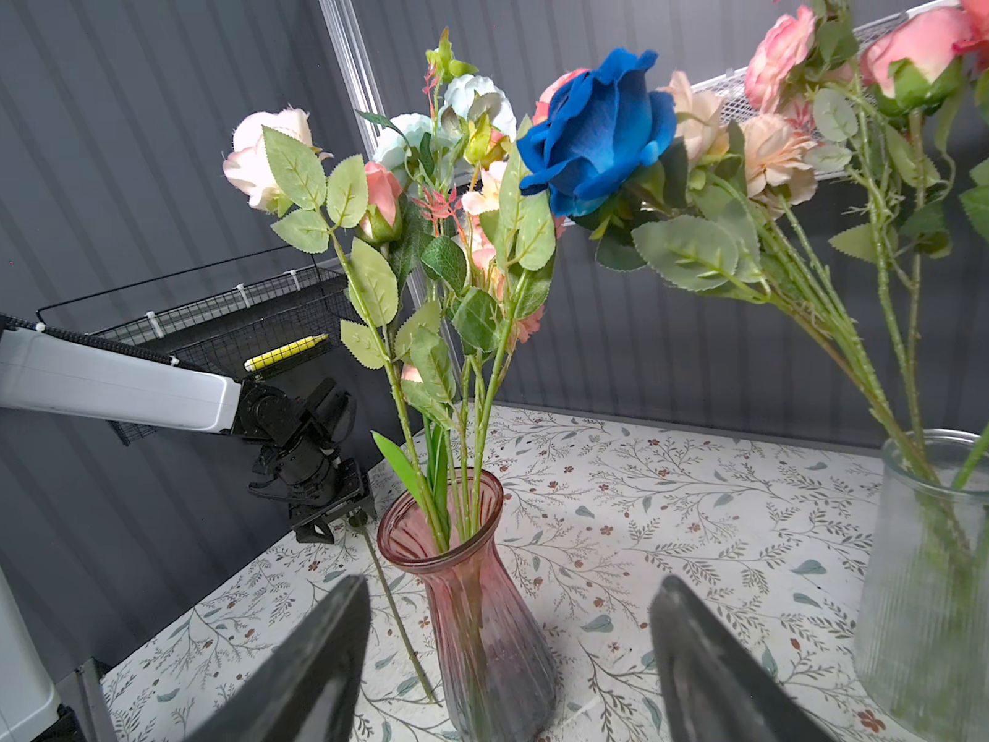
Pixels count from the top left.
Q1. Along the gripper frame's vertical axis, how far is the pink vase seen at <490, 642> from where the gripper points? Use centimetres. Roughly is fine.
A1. Down: 24 centimetres

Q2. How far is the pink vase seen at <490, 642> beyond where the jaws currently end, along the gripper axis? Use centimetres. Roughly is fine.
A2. 13 centimetres

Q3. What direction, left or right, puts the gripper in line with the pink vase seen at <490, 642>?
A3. Left

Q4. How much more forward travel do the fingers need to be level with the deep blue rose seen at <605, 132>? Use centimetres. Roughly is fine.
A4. 14 centimetres

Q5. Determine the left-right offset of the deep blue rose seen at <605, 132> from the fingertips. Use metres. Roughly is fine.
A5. Right: 0.04 metres

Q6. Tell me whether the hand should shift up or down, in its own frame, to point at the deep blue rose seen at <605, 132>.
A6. Up

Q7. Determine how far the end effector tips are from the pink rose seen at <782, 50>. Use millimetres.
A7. 389 millimetres

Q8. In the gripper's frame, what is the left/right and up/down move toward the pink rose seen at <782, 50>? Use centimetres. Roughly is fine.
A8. Right: 20 centimetres, then up: 14 centimetres

